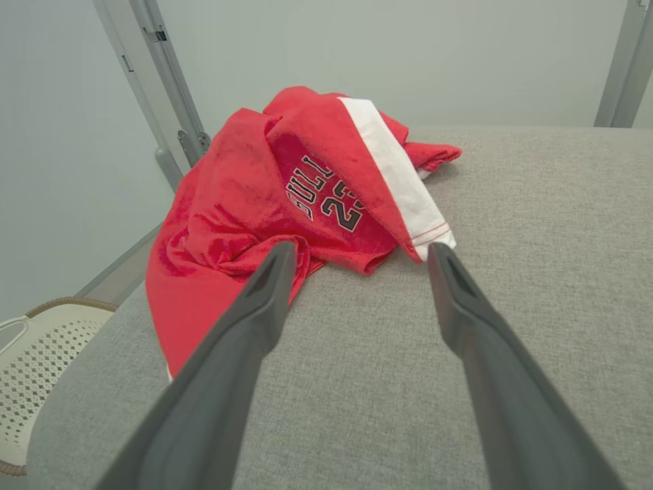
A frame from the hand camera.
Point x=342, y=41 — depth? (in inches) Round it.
Around 26 in

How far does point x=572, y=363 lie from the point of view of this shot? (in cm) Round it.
Around 16 cm

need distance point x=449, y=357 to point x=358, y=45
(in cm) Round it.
Around 67 cm

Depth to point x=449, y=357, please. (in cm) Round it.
Around 18 cm

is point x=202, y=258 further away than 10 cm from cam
Yes

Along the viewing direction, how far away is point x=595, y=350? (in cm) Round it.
Around 17 cm

